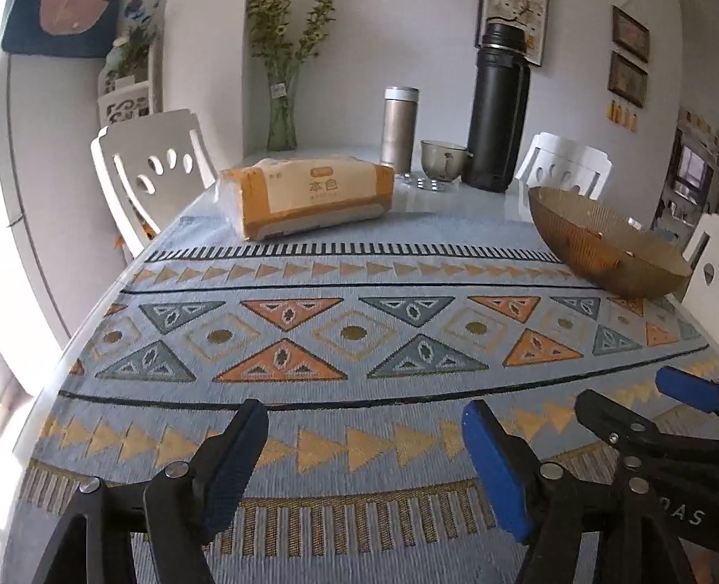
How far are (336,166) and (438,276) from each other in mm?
177

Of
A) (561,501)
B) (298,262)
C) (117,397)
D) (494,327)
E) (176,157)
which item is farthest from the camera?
(176,157)

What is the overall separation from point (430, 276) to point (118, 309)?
30.1cm

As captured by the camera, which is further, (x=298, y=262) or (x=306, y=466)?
(x=298, y=262)

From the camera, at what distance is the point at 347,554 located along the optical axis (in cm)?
11.1

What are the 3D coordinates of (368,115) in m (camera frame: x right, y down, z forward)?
(0.027, -0.564, 0.940)

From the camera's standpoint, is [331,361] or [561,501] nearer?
[561,501]

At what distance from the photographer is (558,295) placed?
31.1 centimetres

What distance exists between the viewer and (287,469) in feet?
0.48

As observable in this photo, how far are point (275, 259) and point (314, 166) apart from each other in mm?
119

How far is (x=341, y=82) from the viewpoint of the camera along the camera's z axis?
2.858ft

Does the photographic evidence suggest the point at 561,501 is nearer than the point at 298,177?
Yes

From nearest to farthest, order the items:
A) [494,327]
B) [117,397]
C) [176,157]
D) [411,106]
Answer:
[117,397] < [494,327] < [411,106] < [176,157]

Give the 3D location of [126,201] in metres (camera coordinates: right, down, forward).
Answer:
(-0.434, -0.178, 0.487)

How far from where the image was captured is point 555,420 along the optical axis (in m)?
0.18

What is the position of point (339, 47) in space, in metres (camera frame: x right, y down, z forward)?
(-0.060, -0.754, 0.803)

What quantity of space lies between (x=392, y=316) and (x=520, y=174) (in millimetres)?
979

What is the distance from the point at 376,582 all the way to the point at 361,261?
280mm

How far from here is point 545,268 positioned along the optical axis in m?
0.36

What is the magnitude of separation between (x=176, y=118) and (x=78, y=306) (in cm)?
61.4

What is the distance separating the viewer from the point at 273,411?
177 millimetres

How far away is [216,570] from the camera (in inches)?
3.74

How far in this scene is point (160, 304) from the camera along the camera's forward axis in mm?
253
